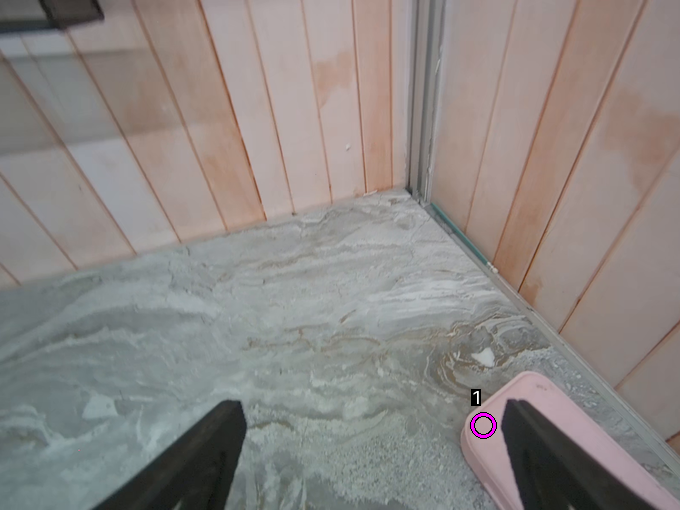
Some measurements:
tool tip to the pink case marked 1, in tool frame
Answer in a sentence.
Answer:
Move the gripper 0.079 m right, 0.114 m down and 0.074 m forward.
